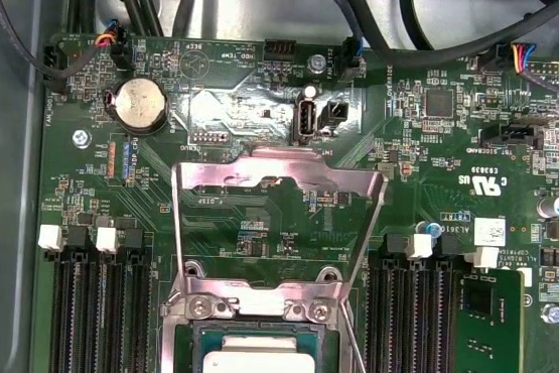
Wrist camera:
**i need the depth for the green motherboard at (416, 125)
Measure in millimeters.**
165

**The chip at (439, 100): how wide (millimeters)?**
11

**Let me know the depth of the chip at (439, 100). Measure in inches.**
6.5

